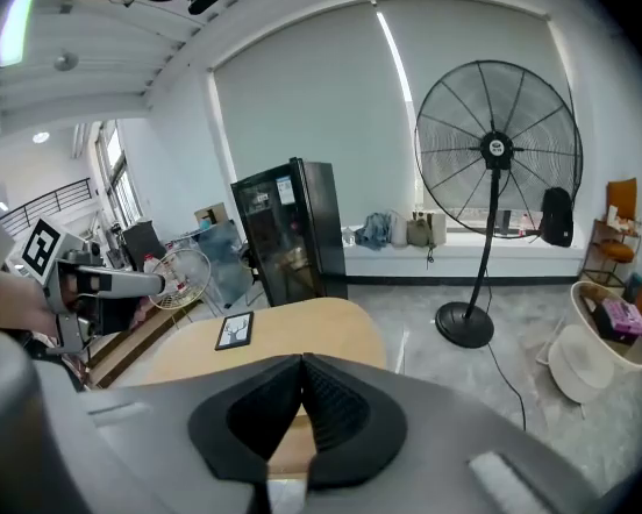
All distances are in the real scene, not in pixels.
**Length of the straight line joining the spot at pixel (219, 277) and the spot at pixel (261, 273)?**
About 0.88m.

**Tell me how far into the scene the spot at pixel (219, 277) sits, measured from the camera.**
About 1.52m.

**I wonder if the spot at pixel (393, 378) is further away from the camera than the spot at pixel (355, 169).**
No.

**Q: distance between the spot at pixel (393, 378) and the spot at pixel (355, 169)?**
About 1.59m.

**checking depth order, the spot at pixel (385, 187) or the spot at pixel (261, 273) nearer the camera?**
The spot at pixel (261, 273).

**Estimate depth: the spot at pixel (397, 114).**
About 1.12m.

**depth from camera for the spot at pixel (225, 299)**
About 1.59m.

